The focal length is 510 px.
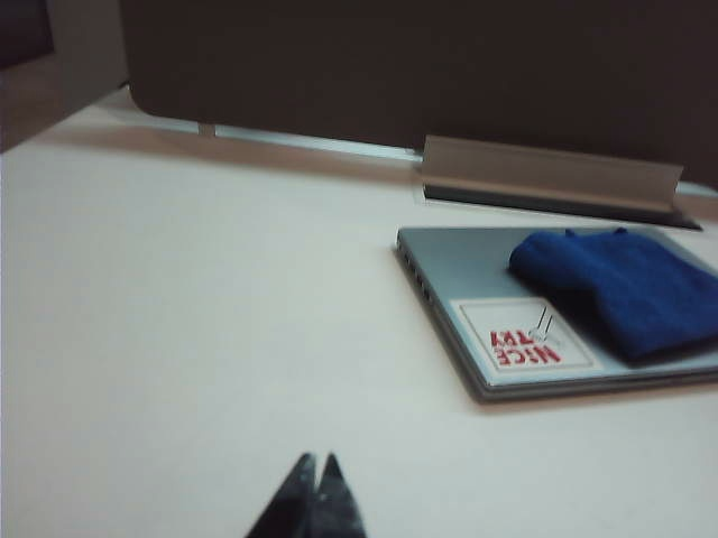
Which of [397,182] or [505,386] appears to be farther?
[397,182]

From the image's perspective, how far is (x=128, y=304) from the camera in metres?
0.413

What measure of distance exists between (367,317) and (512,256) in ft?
0.516

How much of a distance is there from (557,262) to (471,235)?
114 mm

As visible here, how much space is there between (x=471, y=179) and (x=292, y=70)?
309mm

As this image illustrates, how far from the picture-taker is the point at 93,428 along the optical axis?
30.4 centimetres

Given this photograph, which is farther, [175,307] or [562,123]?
[562,123]

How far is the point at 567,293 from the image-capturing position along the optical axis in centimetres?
46.9

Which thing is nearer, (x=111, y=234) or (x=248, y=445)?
(x=248, y=445)

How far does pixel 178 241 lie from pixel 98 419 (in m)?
0.235

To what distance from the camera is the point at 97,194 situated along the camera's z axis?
0.585 m

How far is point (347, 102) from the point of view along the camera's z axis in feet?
2.485

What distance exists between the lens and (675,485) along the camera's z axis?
1.039ft

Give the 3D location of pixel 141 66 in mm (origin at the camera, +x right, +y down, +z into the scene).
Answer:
(-336, -302, 759)

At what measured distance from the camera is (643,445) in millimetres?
342

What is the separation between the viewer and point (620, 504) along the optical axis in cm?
30.0

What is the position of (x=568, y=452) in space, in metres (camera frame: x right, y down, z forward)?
(0.129, 0.117, 0.330)

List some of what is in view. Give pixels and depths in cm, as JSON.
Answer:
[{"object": "rag", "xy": [619, 284], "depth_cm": 43.2}, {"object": "laptop", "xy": [449, 252], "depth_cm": 50.7}]
